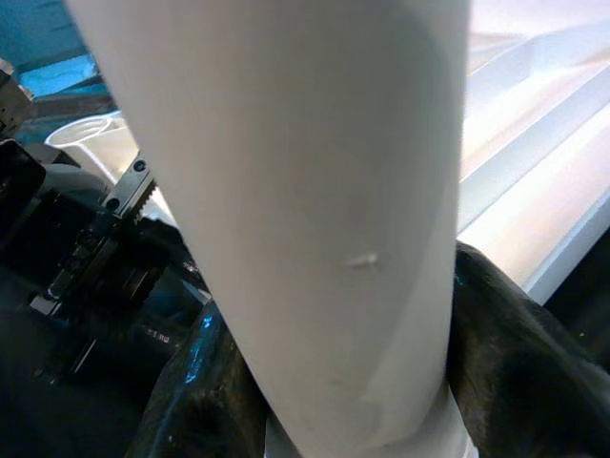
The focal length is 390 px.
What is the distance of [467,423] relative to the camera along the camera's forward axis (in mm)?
65

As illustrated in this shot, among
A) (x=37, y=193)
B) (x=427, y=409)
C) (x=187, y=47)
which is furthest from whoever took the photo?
(x=37, y=193)

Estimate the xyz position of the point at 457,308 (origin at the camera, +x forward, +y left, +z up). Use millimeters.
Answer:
(64, -25, -14)

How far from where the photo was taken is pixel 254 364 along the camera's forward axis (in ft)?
0.20

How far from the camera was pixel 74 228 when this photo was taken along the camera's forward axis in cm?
13.9

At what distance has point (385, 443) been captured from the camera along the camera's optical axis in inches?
2.61

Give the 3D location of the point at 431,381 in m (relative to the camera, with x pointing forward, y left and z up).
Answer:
(0.065, -0.021, -0.027)

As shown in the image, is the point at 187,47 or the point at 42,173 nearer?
the point at 187,47

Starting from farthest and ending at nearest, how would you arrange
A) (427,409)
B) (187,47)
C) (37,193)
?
(37,193) → (427,409) → (187,47)

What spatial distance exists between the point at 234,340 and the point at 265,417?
0.02m

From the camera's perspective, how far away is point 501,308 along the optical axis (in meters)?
0.06

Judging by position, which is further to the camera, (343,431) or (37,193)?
(37,193)

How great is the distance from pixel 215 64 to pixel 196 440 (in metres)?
0.05

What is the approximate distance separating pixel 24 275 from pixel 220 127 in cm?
13.0

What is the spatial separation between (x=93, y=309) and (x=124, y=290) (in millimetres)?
12

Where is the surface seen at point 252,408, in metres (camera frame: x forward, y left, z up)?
(0.062, 0.009, -0.030)

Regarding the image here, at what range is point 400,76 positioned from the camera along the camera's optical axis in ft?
0.16

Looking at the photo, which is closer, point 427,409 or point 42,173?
point 427,409

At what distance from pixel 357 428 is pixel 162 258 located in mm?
112

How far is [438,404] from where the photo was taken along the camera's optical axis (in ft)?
0.22

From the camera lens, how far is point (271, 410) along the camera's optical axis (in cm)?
6.7

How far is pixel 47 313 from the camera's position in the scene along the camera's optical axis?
0.444ft
